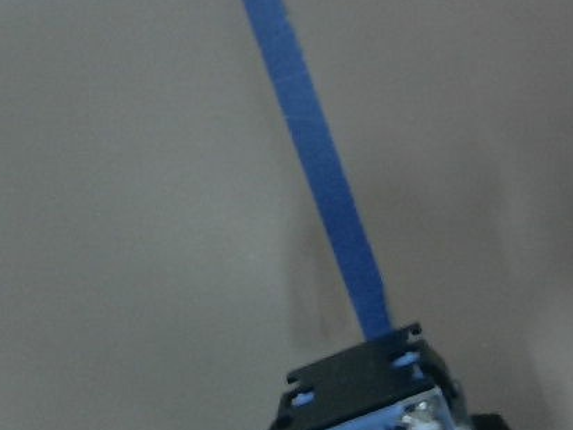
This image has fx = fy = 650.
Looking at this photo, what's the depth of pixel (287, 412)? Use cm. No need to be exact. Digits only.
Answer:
13
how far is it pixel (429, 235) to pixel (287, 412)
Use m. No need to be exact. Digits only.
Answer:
0.07
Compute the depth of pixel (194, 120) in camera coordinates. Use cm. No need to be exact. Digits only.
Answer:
17
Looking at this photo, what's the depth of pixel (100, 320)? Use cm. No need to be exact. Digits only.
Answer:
19
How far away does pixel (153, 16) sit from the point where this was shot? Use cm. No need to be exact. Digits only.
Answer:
17
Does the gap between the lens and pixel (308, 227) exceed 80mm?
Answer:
yes
